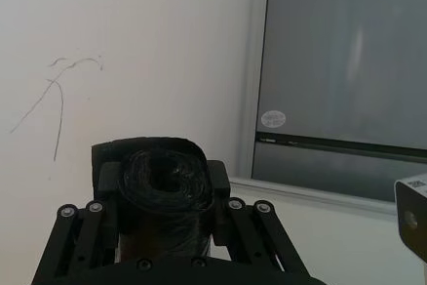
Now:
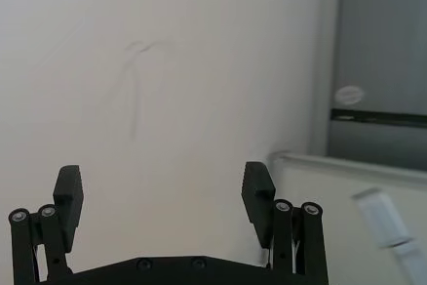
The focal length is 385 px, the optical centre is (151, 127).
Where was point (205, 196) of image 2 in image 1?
hidden
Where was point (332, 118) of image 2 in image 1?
[257, 141]
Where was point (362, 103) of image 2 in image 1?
[284, 127]
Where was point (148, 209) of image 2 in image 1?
hidden
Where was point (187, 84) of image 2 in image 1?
[115, 104]
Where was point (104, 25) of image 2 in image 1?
[26, 38]
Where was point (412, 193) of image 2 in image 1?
[327, 214]
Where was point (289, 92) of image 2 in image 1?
[217, 115]
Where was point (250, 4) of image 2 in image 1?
[180, 27]
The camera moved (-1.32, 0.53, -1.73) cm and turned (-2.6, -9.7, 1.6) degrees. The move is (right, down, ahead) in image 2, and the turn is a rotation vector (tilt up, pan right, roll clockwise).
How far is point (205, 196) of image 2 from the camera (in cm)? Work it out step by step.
In image 1: hidden, so can't triangulate
Estimated depth: about 70.8 cm
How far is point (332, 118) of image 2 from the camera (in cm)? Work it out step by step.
In image 1: (257, 141)
Lens distortion: small
Corrected for the turn = (257, 141) rotated by (2.6, 9.7, -1.6) degrees = (331, 120)
Shift in y = 120 - 118 = 2 px, too small to triangulate
Estimated depth: about 118.3 cm
